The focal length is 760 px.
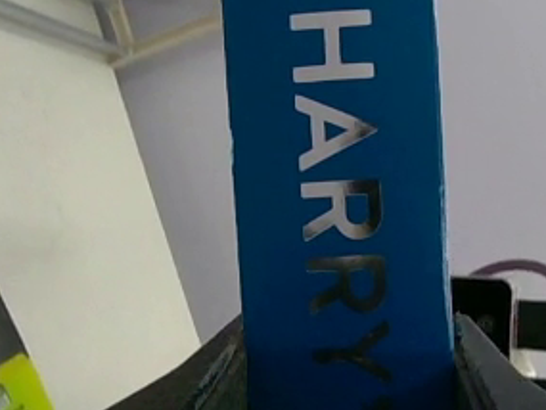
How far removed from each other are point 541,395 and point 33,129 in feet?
2.102

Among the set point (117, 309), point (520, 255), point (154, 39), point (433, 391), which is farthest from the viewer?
point (154, 39)

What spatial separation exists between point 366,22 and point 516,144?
2.335 feet

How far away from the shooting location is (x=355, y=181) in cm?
11.6

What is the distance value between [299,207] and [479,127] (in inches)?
28.22

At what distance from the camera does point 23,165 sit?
2.142 ft

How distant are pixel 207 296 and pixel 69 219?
24.2 cm

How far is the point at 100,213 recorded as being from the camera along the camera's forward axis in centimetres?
73.7

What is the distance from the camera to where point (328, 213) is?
4.58 inches

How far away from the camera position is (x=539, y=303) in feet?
1.065

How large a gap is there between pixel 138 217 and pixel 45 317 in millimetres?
211

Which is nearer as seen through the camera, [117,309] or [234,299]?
[117,309]

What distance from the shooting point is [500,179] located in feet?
2.584

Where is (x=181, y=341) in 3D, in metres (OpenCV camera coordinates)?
(-0.092, 0.141, 0.792)

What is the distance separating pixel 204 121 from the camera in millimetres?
890

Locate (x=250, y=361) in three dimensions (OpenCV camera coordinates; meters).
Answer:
(-0.003, 0.024, 0.119)

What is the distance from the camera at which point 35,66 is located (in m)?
0.721

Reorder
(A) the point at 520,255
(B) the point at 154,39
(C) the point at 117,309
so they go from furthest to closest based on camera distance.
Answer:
(B) the point at 154,39, (A) the point at 520,255, (C) the point at 117,309

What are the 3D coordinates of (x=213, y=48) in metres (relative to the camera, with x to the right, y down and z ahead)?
(-0.065, -0.177, 0.886)

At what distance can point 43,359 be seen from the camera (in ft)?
1.928

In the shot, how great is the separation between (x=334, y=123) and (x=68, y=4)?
29.63 inches

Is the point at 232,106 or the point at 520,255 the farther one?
the point at 520,255
